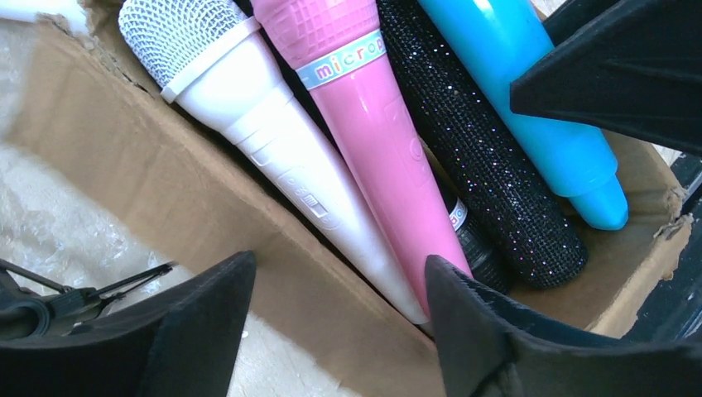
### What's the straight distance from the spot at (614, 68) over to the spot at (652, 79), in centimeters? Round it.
1

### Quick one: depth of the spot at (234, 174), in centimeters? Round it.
14

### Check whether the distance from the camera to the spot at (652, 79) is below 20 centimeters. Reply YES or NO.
YES

